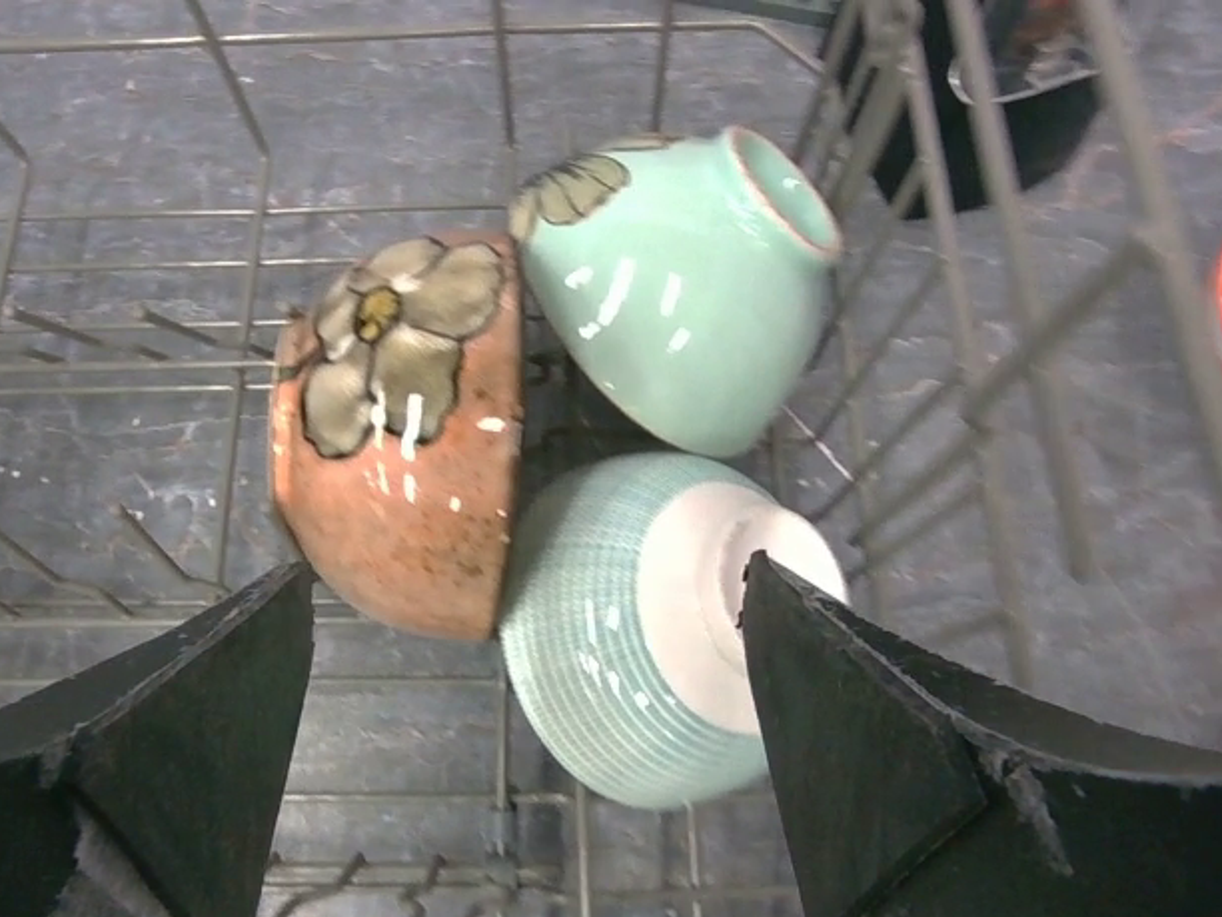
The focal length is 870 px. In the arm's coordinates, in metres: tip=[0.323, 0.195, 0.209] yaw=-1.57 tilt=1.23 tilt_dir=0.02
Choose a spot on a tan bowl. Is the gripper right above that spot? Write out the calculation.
Tan bowl: at (396, 390)
Spot straight below the gripper: (544, 656)
Offset right in the picture ≈ -0.036 m
Offset up in the picture ≈ 0.060 m
Picture right, in the arm's axes = (cos(yaw), sin(yaw)) = (cos(-1.57), sin(-1.57)) = (0.001, -1.000)
Picture up, in the arm's axes = (-sin(yaw), cos(yaw)) = (1.000, 0.001)
Move = offset right * picture right + offset up * picture up = -0.036 * (0.001, -1.000) + 0.060 * (1.000, 0.001) = (0.060, 0.036) m
New position = tip + move = (0.323, 0.195) + (0.060, 0.036) = (0.383, 0.231) m
Distance to move = sqrt(0.060^2 + 0.036^2) = 0.070 m
Lined up (within 0.02 m)? 0.070 >= 0.02, so no
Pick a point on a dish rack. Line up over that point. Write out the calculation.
Dish rack: at (56, 190)
Spot straight below the gripper: (544, 656)
Offset right in the picture ≈ -0.240 m
Offset up in the picture ≈ 0.237 m
Picture right, in the arm's axes = (cos(yaw), sin(yaw)) = (cos(-1.57), sin(-1.57)) = (0.001, -1.000)
Picture up, in the arm's axes = (-sin(yaw), cos(yaw)) = (1.000, 0.001)
Move = offset right * picture right + offset up * picture up = -0.240 * (0.001, -1.000) + 0.237 * (1.000, 0.001) = (0.237, 0.240) m
New position = tip + move = (0.323, 0.195) + (0.237, 0.240) = (0.560, 0.435) m
Distance to move = sqrt(0.237^2 + 0.240^2) = 0.337 m
Lined up before the move (within 0.02 m)? 0.337 >= 0.02, so no
